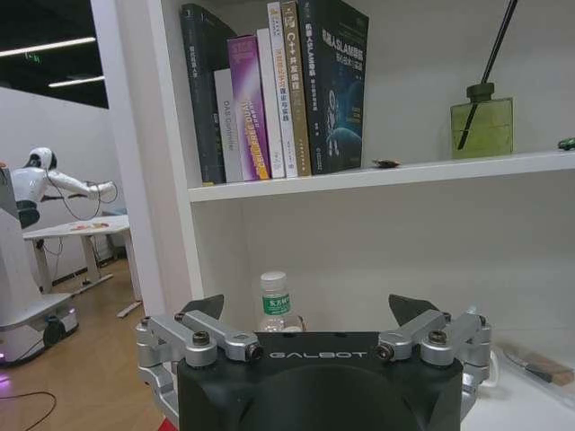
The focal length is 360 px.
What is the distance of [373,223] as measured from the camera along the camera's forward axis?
67.6cm

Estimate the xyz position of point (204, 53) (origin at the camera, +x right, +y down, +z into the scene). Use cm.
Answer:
(-11.9, -23.6, 50.1)

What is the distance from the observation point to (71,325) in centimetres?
261.5

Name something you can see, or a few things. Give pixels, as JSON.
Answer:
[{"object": "green-labelled clear bottle", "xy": [274, 304]}]

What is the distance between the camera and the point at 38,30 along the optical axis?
446.8 centimetres

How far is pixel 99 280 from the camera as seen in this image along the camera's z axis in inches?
150.29

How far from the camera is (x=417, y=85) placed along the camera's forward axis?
619 mm

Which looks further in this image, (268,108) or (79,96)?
(79,96)

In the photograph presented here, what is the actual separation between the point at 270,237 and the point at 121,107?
0.402m

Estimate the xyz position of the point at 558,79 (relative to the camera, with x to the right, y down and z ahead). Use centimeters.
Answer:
(45.3, -23.4, 58.7)

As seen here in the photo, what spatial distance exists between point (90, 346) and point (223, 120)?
8.068 feet

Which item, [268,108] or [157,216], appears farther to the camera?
[157,216]

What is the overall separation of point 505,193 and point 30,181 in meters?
2.878

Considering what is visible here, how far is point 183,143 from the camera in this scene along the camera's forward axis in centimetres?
47.5

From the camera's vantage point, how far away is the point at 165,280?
774 mm

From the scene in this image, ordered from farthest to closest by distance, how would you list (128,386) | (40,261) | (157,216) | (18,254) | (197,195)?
(40,261) > (18,254) > (128,386) > (157,216) > (197,195)

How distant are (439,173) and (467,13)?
0.356 meters

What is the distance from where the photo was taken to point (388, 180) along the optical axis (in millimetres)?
432
